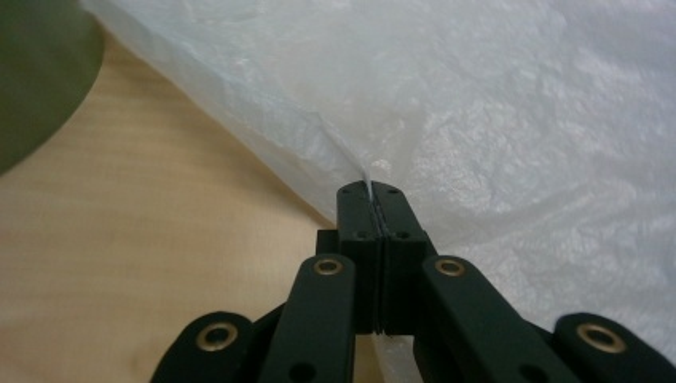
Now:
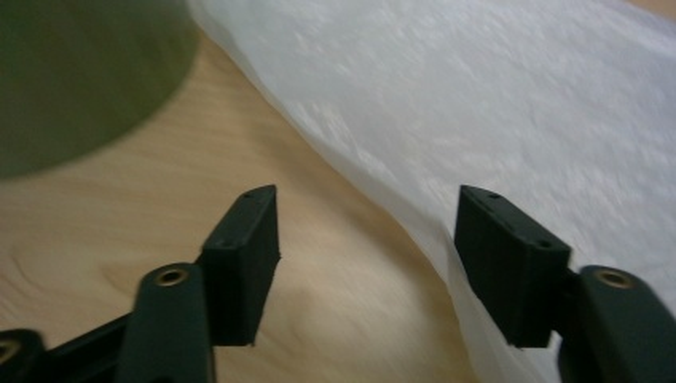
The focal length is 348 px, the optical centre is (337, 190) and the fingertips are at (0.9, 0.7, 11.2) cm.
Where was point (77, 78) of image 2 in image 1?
out of view
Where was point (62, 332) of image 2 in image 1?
out of view
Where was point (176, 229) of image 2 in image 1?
[67, 276]
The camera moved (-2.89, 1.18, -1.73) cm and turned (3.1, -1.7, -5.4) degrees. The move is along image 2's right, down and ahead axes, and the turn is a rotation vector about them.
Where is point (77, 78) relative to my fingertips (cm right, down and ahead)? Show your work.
Same point in image 1: out of view, so can't triangulate
Estimated depth ≈ 14.9 cm
Right of the camera ≈ -11.3 cm
Down from the camera ≈ -4.8 cm
Offset = (right, down, depth) − fingertips = (-11.3, -4.8, 14.9) − (0.9, 0.7, 11.2) = (-12.2, -5.5, 3.7) cm
Between the fingers? no
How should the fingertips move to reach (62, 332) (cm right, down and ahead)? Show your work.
Same point in image 1: out of view, so can't triangulate
Estimated depth ≈ 11.7 cm
Right of the camera = (x − centre x) × depth / focal length = (62 − 337) × 11.7 / 348 = -9.2 cm
Down from the camera = (y − centre y) × depth / focal length = (332 − 190) × 11.7 / 348 = 4.8 cm
Offset = (right, down, depth) − fingertips = (-9.2, 4.8, 11.7) − (0.9, 0.7, 11.2) = (-10.1, 4.1, 0.5) cm
Between the fingers? no
